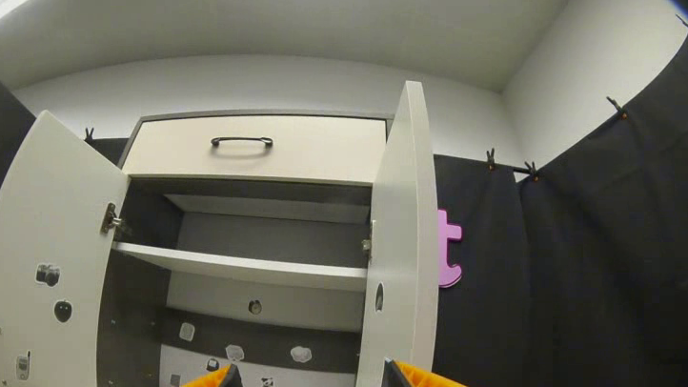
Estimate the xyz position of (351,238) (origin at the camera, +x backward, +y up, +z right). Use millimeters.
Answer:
(-750, -127, 19)

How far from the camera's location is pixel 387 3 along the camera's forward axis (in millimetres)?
1818

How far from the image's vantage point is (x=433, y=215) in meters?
0.21

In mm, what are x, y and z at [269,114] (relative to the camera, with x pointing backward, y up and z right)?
(-604, 189, -151)

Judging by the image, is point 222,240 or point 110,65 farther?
point 110,65

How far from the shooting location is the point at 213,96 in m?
2.04

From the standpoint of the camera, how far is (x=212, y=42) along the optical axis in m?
2.14

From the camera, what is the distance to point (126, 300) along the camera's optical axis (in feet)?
1.63

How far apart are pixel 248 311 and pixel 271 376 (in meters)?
0.20

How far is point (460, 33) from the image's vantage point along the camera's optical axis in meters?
2.00

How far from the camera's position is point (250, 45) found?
2.22 meters

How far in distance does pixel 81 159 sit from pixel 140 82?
2.37 m

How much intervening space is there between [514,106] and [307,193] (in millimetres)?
2487

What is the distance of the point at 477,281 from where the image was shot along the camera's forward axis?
93.7cm

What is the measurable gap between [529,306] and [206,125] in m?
1.18

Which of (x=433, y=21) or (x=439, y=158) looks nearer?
(x=439, y=158)

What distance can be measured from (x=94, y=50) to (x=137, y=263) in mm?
2947

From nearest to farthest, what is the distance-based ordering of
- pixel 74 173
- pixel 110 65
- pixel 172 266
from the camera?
pixel 74 173 → pixel 172 266 → pixel 110 65

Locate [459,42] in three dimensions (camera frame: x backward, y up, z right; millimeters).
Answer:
(-2079, 1413, 967)

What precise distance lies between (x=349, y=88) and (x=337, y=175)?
1917mm

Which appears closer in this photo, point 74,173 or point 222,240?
point 74,173

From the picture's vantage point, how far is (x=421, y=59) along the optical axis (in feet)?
7.63

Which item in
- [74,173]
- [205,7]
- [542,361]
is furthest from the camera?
[205,7]
